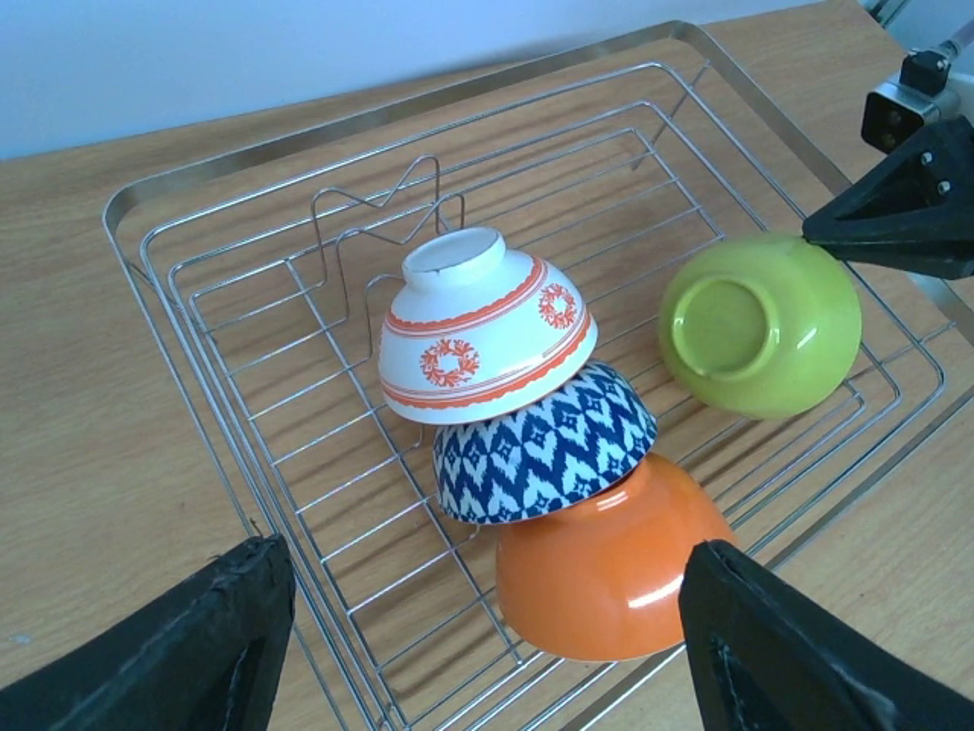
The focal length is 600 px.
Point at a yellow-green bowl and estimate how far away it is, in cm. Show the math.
Location: (758, 334)
Opposite edges: (759, 235), (759, 418)
Size in pixels = 418 - 235 = 183 px
Physical size ~ 10.1 cm
Distance = focal length * physical size / size in pixels = 600 * 10.1 / 183 = 33.1 cm
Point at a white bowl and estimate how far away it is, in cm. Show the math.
Location: (489, 328)
Opposite edges: (379, 359), (575, 287)
Size in pixels = sqrt((575 - 379)**2 + (359 - 287)**2) = 209 px
Physical size ~ 9.6 cm
Distance = focal length * physical size / size in pixels = 600 * 9.6 / 209 = 27.6 cm
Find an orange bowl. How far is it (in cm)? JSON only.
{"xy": [589, 571], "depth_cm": 24.0}
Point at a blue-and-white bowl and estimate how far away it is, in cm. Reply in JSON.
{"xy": [528, 463], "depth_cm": 24.8}
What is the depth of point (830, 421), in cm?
43.2
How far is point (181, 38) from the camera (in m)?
0.38
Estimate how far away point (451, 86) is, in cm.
46.6
